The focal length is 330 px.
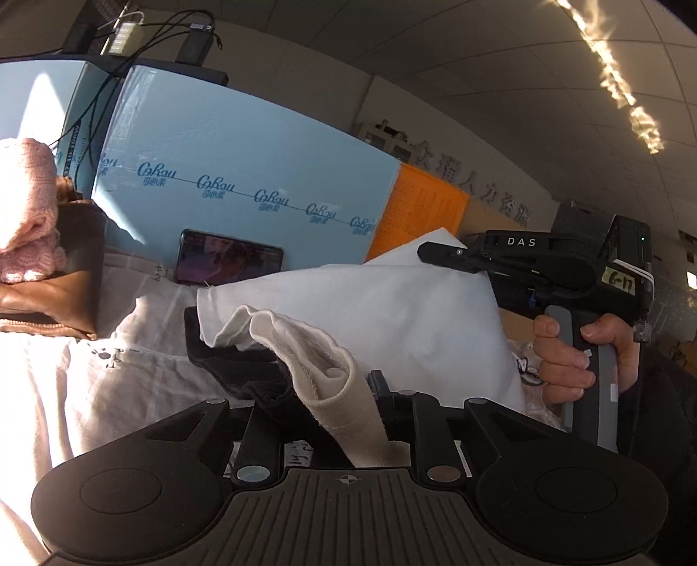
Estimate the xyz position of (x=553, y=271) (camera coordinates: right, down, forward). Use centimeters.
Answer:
(13.4, -1.8, 18.5)

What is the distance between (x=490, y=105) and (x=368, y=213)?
3.821 metres

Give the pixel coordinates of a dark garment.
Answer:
(244, 370)

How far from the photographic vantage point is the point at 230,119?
0.373 metres

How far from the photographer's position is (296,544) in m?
0.042

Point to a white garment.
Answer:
(392, 304)

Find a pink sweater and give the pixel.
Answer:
(21, 209)

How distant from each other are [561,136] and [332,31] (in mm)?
2923

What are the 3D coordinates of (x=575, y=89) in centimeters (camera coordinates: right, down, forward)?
(198.5, -184.6, 189.9)

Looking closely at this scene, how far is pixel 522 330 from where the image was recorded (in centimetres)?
82.4

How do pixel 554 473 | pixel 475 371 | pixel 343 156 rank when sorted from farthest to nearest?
pixel 343 156
pixel 475 371
pixel 554 473

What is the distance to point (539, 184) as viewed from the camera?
517.8cm

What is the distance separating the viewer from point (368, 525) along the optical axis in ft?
0.152

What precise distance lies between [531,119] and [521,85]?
2.527 feet

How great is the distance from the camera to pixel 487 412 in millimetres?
85

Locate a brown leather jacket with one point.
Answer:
[43,296]

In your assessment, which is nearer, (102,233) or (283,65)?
(102,233)

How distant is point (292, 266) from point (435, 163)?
455.0 centimetres

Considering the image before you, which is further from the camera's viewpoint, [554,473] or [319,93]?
[319,93]

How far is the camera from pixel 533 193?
5.185 meters

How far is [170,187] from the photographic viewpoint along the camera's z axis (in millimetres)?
372
